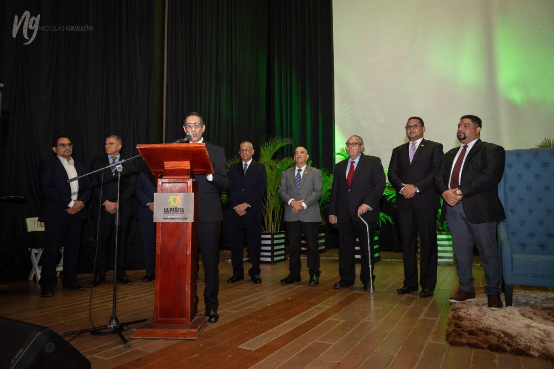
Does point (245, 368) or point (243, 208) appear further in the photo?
point (243, 208)

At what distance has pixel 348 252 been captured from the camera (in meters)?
4.05

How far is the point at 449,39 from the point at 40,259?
277 inches

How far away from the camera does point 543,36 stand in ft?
18.1

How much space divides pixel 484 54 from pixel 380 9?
2.07 m

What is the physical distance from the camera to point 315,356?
6.77 feet

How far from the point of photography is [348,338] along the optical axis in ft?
7.78

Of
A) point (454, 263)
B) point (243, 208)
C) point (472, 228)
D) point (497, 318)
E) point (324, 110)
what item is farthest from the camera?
point (324, 110)

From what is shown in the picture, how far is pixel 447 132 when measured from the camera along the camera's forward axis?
609 centimetres

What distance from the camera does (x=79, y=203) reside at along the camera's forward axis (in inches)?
162

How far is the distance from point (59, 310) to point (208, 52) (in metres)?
5.44

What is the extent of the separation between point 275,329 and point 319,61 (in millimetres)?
6643

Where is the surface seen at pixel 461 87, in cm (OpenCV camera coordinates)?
(299, -158, 604)

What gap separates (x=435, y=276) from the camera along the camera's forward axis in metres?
3.57

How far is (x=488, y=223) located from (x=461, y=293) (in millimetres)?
676

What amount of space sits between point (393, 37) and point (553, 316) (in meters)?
5.41

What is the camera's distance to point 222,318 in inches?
113

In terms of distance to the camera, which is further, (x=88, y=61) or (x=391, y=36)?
(x=391, y=36)

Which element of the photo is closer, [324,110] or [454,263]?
[454,263]

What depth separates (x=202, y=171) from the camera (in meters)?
2.53

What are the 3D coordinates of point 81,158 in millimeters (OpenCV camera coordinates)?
(-2738, -367, 5211)

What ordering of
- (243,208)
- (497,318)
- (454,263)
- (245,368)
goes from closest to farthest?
1. (245,368)
2. (497,318)
3. (243,208)
4. (454,263)

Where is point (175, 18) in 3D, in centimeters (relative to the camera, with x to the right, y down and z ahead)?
(-178, -291, 653)
